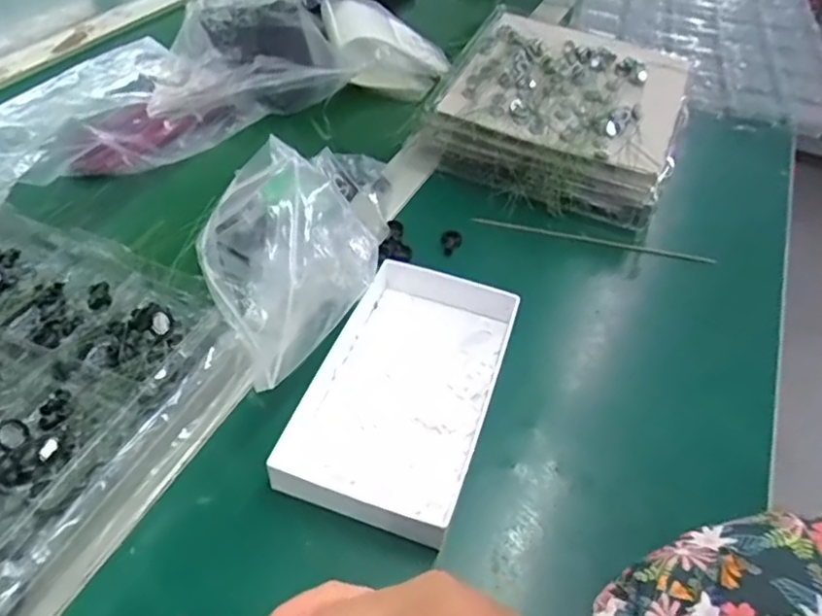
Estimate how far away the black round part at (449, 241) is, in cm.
48.0
